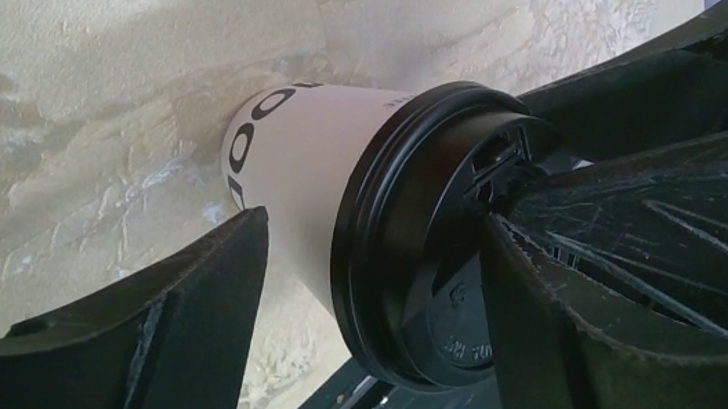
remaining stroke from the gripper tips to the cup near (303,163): 2.3cm
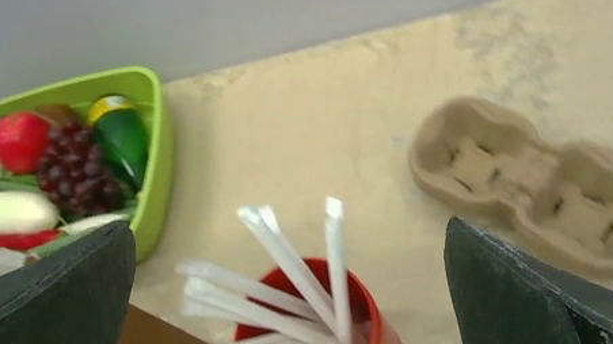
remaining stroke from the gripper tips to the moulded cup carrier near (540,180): 20.7cm
